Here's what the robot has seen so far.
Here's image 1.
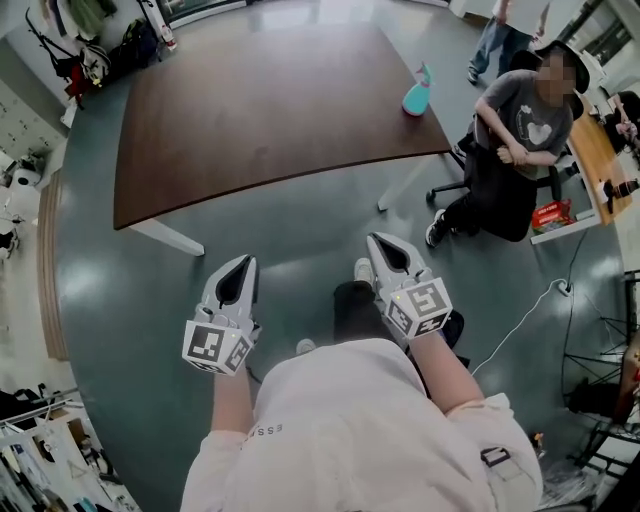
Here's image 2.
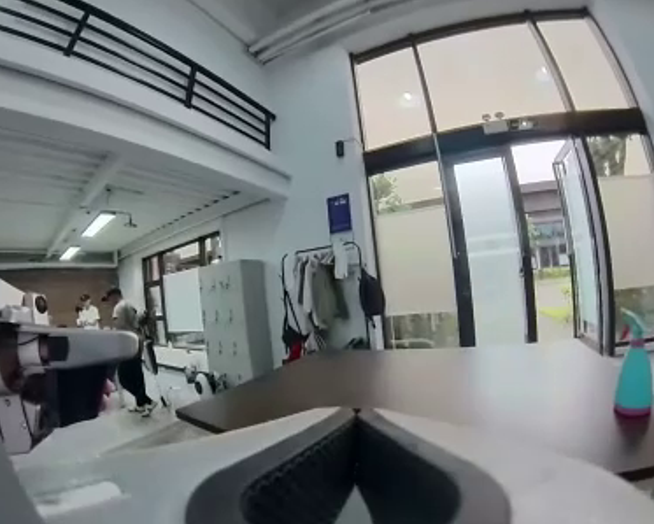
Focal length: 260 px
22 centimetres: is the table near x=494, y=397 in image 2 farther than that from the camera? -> Yes.
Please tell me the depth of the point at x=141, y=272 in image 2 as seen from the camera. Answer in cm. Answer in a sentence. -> In camera coordinates, the point at x=141, y=272 in image 2 has a depth of 531 centimetres.
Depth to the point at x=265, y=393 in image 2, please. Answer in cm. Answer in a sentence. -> The distance from the camera to the point at x=265, y=393 in image 2 is 77 centimetres.
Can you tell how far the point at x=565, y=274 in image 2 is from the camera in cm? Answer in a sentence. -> The camera depth at the point at x=565, y=274 in image 2 is 237 centimetres.
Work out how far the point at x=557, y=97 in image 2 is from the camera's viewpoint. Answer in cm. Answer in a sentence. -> The point at x=557, y=97 in image 2 sits 210 centimetres from the camera.
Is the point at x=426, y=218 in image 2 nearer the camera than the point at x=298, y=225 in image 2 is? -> Yes.
